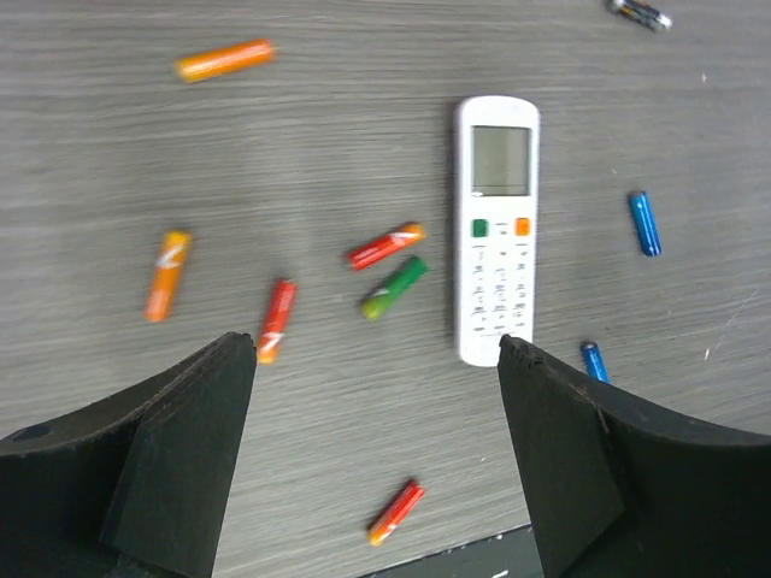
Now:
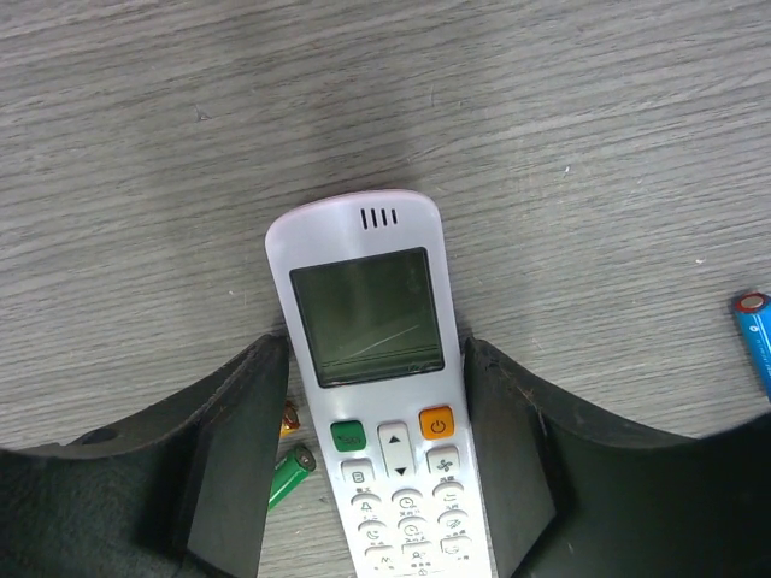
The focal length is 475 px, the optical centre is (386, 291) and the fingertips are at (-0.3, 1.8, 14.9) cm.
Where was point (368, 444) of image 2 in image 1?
[488, 235]
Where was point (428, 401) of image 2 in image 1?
[520, 214]
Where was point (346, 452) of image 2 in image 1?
[477, 238]
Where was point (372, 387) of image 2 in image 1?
[496, 200]
